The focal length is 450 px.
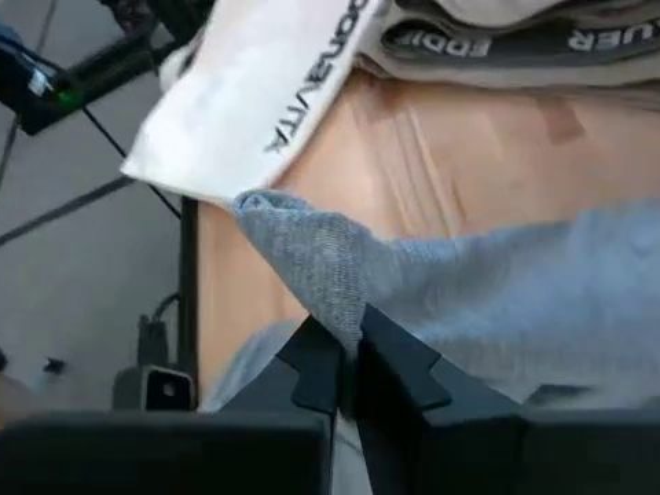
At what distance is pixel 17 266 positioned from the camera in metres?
1.960

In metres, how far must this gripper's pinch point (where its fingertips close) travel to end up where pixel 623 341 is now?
0.175

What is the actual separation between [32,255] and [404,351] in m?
2.313

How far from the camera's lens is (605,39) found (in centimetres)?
29.1

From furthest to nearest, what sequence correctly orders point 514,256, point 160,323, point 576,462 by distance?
point 160,323 → point 514,256 → point 576,462

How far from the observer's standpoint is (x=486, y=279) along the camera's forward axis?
240 mm

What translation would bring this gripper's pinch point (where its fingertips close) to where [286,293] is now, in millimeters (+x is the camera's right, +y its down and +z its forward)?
(-37, 14, 211)

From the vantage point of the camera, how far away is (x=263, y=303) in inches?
12.75

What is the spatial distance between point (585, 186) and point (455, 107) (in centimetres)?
10.8

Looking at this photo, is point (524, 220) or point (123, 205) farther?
point (123, 205)

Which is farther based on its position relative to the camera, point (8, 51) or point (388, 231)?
point (8, 51)

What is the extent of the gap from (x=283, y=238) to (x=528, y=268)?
19.2 centimetres

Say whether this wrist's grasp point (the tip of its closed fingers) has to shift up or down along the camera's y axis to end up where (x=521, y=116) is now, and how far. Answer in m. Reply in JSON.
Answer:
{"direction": "up", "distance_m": 0.108}

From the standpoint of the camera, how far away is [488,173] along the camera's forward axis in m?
0.299

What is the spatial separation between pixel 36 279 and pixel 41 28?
229.6 cm

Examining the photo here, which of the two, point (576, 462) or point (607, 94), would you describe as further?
point (607, 94)

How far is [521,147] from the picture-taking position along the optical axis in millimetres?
298

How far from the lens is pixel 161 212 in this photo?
67.95 inches

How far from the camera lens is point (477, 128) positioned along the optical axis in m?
0.317

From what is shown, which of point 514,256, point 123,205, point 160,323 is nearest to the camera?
point 514,256

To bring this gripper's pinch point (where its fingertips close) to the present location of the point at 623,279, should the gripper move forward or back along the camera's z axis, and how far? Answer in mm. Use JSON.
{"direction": "forward", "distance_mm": 122}

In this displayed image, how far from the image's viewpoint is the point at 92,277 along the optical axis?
1.706 m

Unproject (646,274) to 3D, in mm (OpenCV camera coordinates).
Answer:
(160, 14, 231)

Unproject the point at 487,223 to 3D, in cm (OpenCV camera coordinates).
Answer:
(9.8, -1.5, 28.4)

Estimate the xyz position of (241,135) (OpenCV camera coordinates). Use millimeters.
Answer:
(-79, -99, 393)

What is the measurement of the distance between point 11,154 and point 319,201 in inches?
113.88

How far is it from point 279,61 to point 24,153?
2.666m
